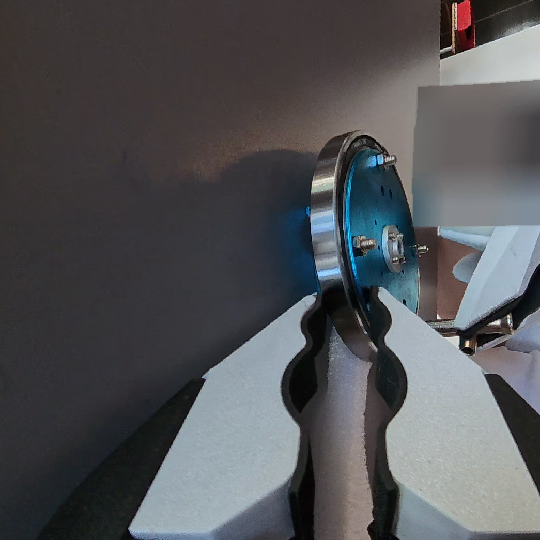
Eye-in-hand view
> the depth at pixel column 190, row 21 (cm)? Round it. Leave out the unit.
14
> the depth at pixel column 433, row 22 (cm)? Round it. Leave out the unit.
44
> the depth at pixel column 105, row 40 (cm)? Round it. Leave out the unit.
11
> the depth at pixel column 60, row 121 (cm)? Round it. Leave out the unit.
10
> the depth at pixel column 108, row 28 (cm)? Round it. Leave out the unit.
11
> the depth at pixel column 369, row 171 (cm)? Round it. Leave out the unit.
17
